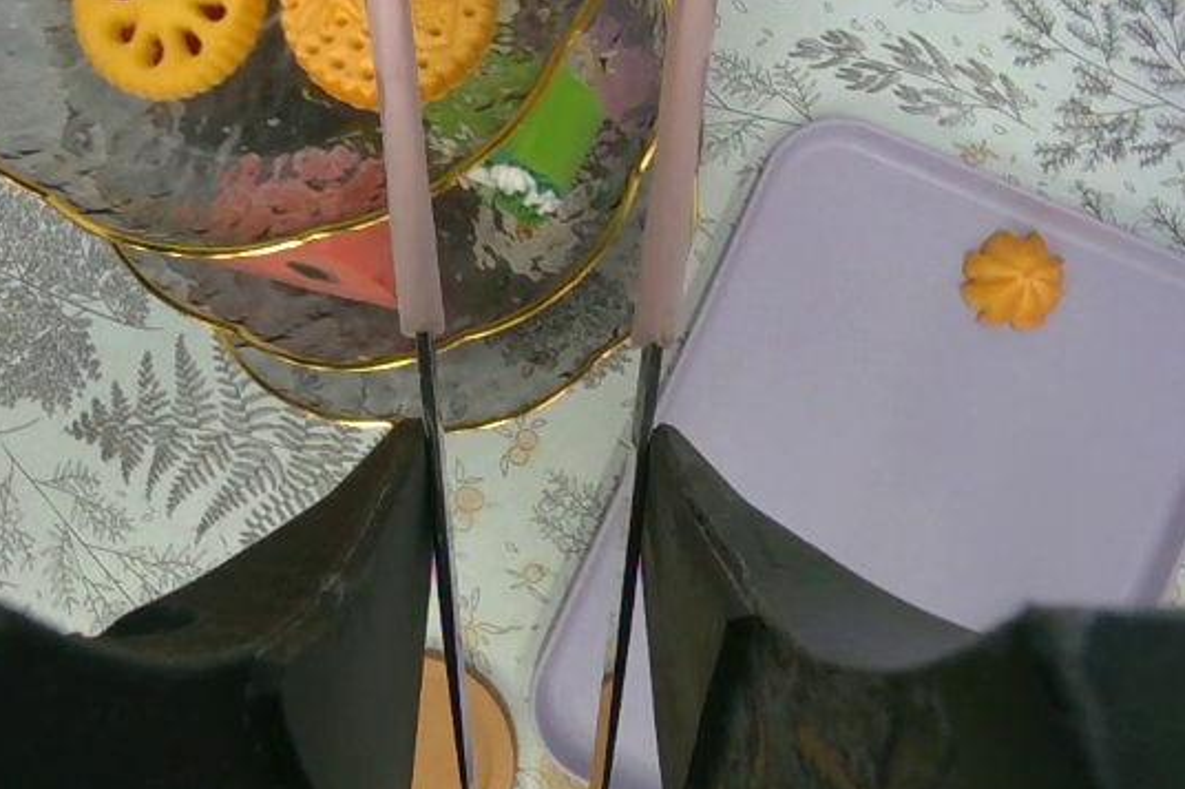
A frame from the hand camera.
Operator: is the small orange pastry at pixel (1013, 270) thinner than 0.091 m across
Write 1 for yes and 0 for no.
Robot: 1
